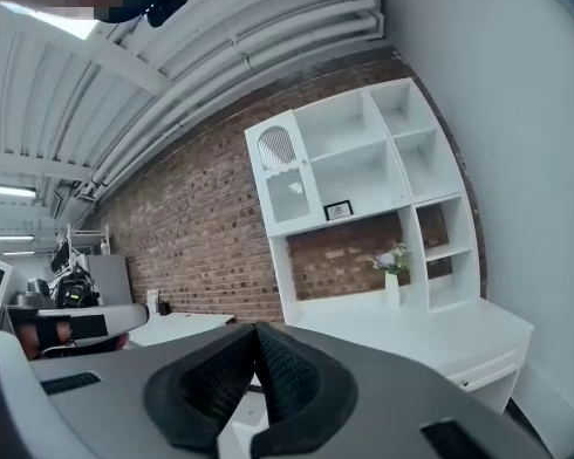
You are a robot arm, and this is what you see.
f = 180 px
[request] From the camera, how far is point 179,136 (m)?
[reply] Measured from the camera, point 179,136 is 1.497 meters away.
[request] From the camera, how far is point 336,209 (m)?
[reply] Measured from the camera, point 336,209 is 1.022 meters away.
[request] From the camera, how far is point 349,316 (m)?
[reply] Measured from the camera, point 349,316 is 0.880 meters away.
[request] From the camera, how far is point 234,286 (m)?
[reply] Measured from the camera, point 234,286 is 1.273 meters away.
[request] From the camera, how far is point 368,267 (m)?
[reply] Measured from the camera, point 368,267 is 1.040 meters away.
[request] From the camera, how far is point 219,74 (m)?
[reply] Measured from the camera, point 219,74 is 1.042 meters away.
